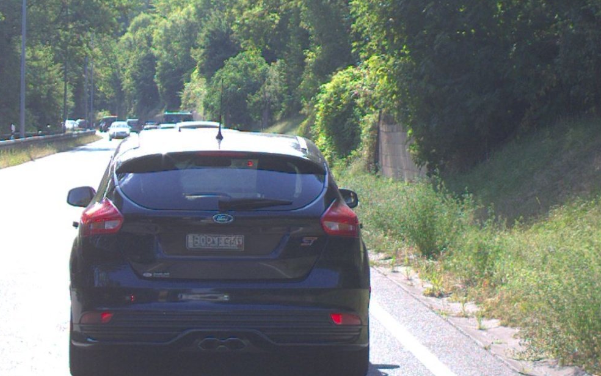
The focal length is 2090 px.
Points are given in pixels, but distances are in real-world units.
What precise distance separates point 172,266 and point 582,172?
1672cm

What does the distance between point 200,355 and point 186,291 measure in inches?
20.9

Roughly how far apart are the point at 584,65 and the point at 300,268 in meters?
20.8

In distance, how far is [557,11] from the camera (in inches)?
1272

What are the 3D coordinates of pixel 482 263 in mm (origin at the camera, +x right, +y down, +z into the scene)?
(1624, 668, 18867)

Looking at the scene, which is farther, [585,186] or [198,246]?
[585,186]

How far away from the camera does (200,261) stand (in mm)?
11574

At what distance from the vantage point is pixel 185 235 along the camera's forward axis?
456 inches

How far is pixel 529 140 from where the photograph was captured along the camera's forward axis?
33.6 metres

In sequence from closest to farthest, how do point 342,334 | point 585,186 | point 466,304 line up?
point 342,334, point 466,304, point 585,186

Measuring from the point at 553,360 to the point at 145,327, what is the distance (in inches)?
135

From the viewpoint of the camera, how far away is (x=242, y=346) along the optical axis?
1180 cm

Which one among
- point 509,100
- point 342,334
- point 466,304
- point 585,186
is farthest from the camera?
point 509,100

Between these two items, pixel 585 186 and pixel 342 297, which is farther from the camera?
pixel 585 186

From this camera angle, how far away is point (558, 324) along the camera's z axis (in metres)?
13.9

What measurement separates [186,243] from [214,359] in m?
0.82

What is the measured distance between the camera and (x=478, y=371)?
42.6ft

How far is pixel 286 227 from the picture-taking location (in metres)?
11.6

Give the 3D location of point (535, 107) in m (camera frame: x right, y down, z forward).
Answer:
(3.99, -1.35, 35.70)

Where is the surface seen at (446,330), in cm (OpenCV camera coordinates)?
(107, 104, 1551)

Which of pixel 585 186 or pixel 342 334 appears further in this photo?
pixel 585 186

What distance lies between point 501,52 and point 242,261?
22555mm

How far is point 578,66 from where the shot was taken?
31964mm
